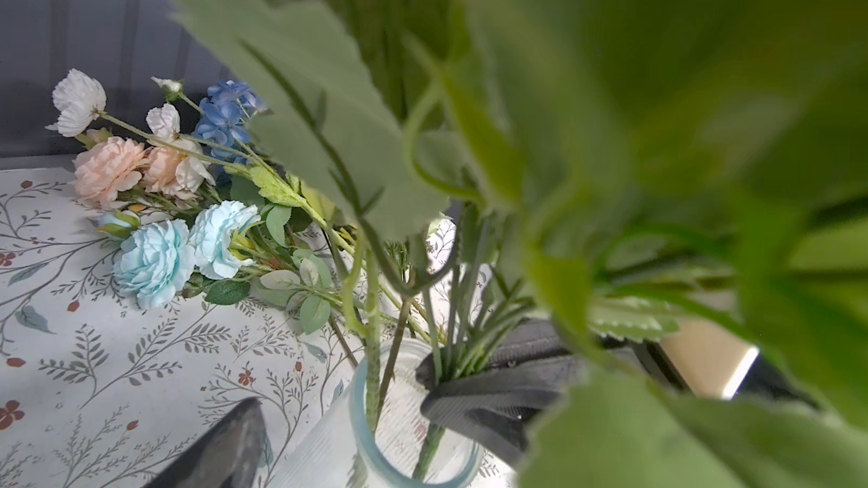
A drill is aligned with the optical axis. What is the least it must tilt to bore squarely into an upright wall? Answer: approximately 32 degrees
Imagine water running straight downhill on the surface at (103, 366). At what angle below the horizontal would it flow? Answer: approximately 0 degrees
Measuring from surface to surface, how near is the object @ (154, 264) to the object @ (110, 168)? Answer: approximately 5.9 centimeters
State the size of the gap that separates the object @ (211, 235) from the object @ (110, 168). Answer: approximately 8.4 centimeters
